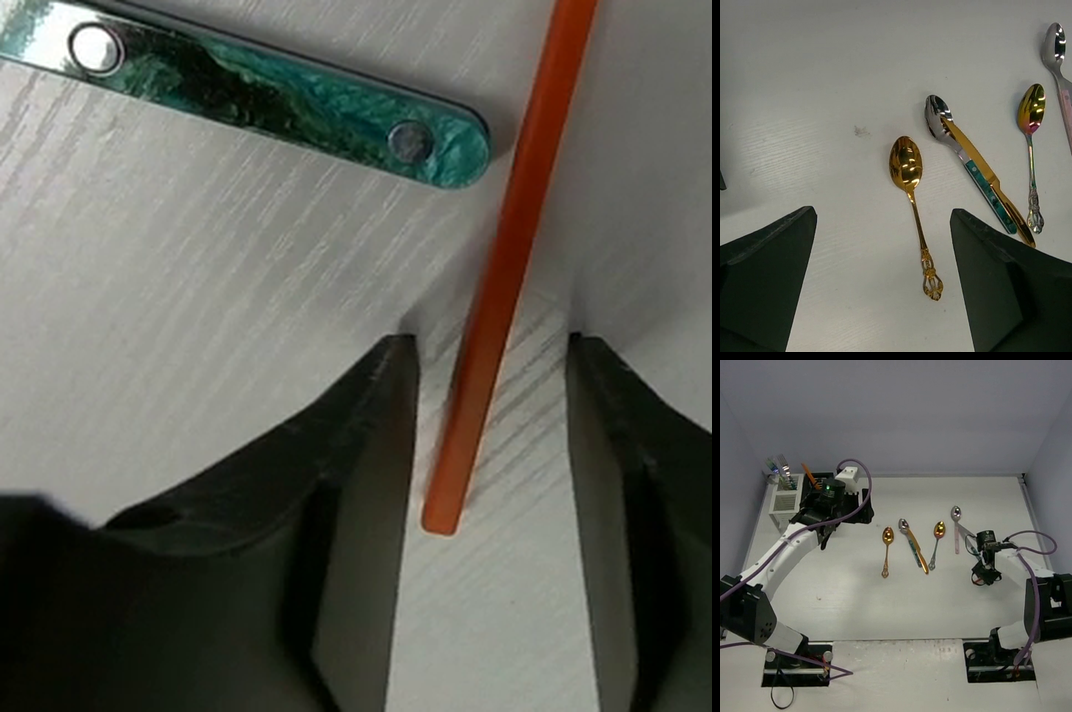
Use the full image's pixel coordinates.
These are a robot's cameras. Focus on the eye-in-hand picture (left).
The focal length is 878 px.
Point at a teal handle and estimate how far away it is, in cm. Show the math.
Position in the image: (120, 49)
Edges: (120, 91), (144, 13)
Size in pixels = √((144 − 120)² + (91 − 13)²) = 82 px
Physical size ≈ 1.2 cm
Depth = focal length × physical size ÷ size in pixels = 878 × 1.2 ÷ 82 = 12.8 cm
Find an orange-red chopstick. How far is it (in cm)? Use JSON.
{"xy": [544, 125], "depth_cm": 13.1}
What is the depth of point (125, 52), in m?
0.123
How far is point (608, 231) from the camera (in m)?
0.140
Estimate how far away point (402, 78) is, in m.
0.130
